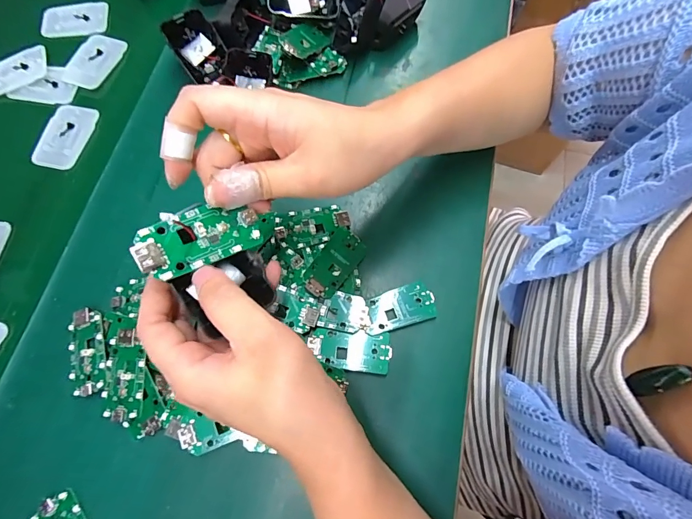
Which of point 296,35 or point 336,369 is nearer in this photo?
point 336,369

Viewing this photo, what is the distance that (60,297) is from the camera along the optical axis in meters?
0.305

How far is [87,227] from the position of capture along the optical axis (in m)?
0.323

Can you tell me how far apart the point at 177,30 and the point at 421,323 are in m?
0.348

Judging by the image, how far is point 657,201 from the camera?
191mm

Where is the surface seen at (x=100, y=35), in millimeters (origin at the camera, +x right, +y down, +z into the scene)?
(-261, -238, 400)

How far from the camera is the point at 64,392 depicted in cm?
28.0

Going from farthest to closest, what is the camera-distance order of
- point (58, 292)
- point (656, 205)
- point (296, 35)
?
point (296, 35)
point (58, 292)
point (656, 205)

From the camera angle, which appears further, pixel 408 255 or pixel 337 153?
pixel 408 255

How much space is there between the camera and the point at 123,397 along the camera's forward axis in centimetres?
27.2

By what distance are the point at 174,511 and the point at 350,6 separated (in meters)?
0.468

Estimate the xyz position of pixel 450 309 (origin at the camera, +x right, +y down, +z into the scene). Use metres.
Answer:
(0.083, 0.039, 0.298)

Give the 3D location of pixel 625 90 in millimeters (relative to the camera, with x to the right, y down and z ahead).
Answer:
(177, -107, 239)

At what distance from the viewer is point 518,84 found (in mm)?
268

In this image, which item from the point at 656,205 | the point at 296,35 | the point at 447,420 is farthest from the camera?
the point at 296,35

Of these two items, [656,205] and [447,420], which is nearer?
[656,205]

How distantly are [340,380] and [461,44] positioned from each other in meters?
0.365

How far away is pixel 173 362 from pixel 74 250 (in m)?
0.213

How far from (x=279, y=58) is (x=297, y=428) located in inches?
13.68

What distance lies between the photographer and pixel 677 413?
0.162 metres

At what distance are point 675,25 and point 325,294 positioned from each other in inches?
10.41

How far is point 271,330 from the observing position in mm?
175

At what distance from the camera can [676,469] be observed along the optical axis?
0.503ft
